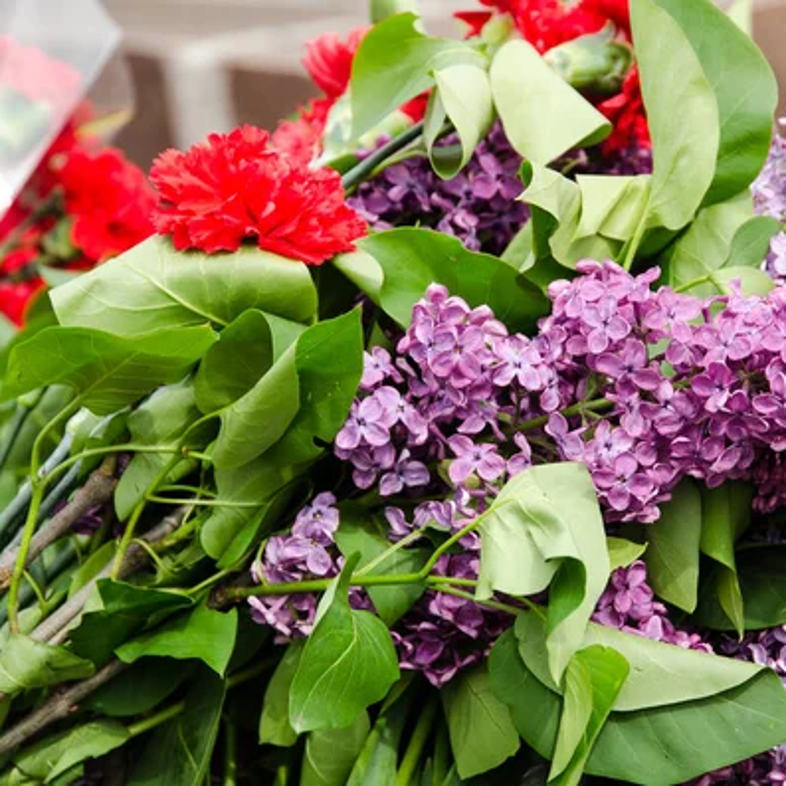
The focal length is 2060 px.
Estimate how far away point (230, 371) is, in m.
0.60
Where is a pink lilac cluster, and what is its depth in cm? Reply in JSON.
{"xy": [632, 393], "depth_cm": 58.0}
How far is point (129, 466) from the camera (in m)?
0.63
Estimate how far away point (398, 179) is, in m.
0.68
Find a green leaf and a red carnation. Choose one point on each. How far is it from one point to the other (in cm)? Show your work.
Green leaf: pixel (185, 290), depth ~ 61.8 cm
Red carnation: pixel (252, 200), depth ~ 61.2 cm
Gap across the image ~ 3.4 cm
Depth gap = 61.8 - 61.2 = 0.6 cm
Straight-line distance = sqrt(gap across the image**2 + depth gap**2) = sqrt(3.4**2 + 0.6**2) = 3.5 cm
